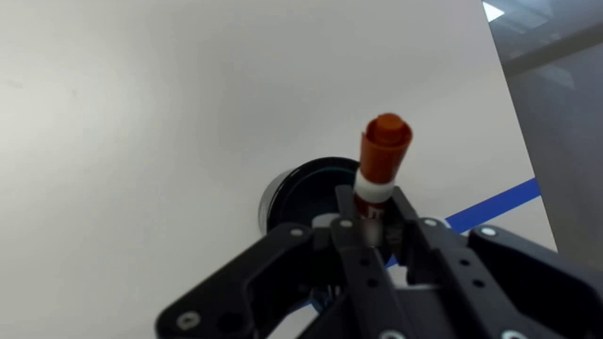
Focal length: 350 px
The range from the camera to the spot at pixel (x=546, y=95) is 1.115 m.
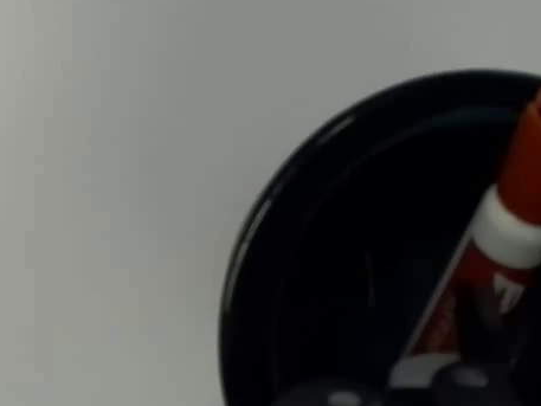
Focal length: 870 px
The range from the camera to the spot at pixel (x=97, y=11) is 0.242 m.
